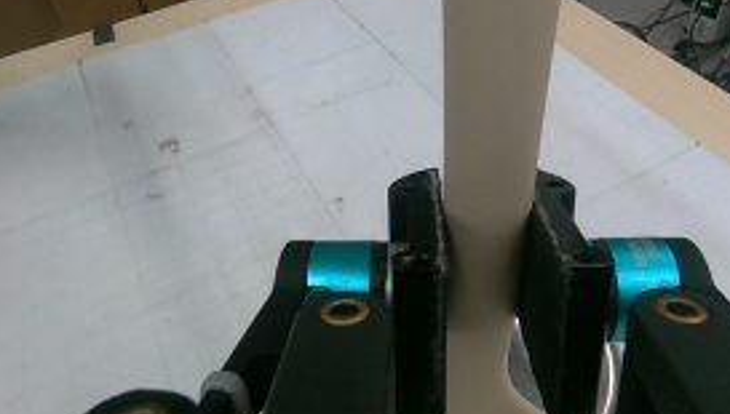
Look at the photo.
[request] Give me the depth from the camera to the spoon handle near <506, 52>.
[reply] Close to 2.8 inches.
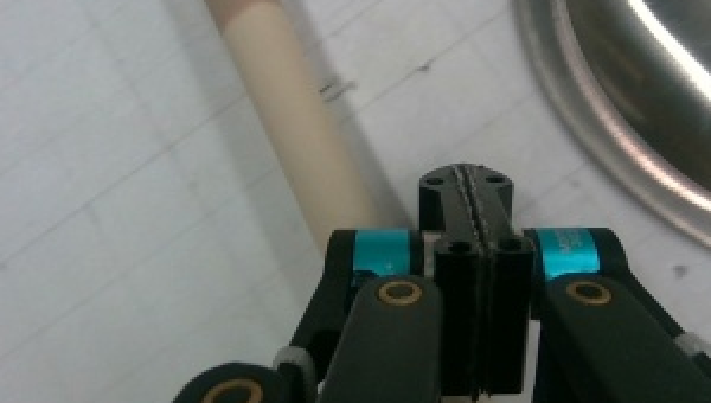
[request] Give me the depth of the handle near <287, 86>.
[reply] Close to 4.0 inches.
